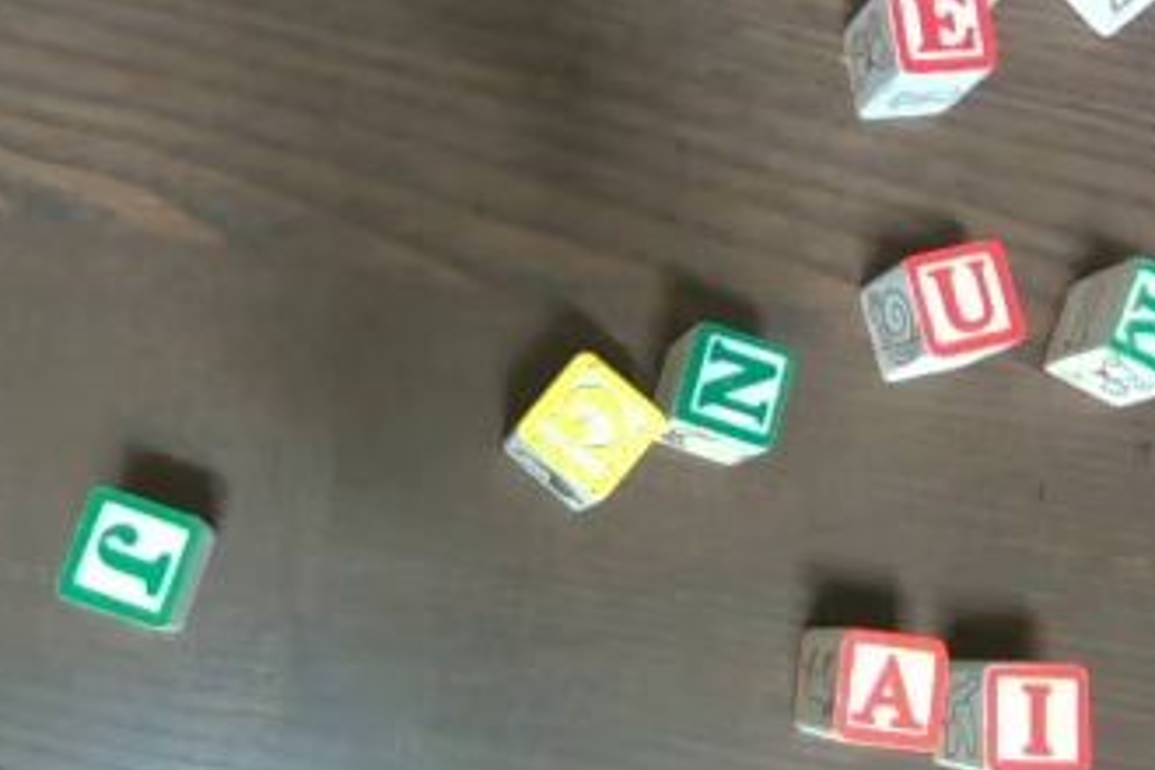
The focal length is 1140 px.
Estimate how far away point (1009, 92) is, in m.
0.359
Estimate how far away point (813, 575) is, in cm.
33.8
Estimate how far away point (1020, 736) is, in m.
0.308
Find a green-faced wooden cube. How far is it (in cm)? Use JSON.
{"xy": [145, 544], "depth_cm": 29.1}
